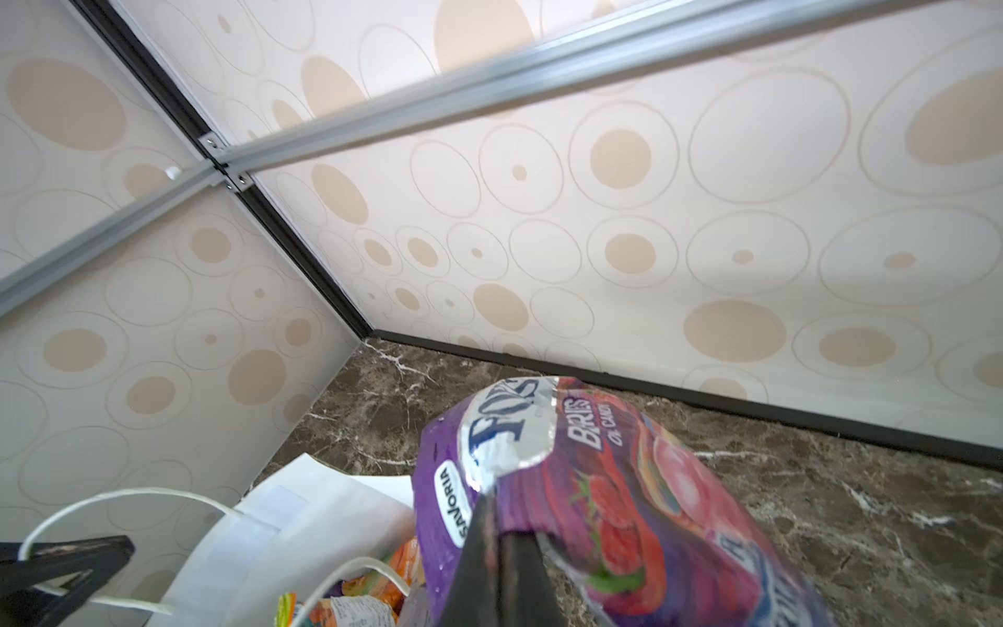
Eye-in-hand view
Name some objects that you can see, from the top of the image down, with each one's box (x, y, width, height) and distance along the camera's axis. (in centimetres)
1. white paper bag: [147, 454, 268, 173]; 32.8 cm
2. orange snack package: [342, 537, 82, 79]; 36.8 cm

